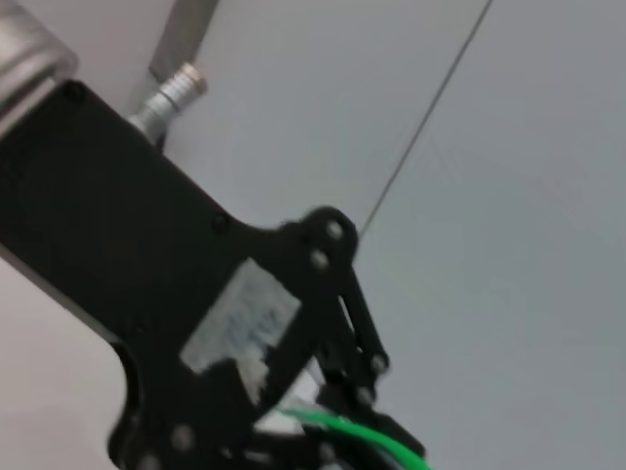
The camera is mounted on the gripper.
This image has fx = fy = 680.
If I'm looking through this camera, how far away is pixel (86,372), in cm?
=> 22.7 centimeters or so.
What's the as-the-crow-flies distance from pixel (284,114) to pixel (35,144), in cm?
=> Approximately 54.4 centimeters.
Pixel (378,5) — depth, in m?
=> I'd say 0.553 meters.
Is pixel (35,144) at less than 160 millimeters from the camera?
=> yes
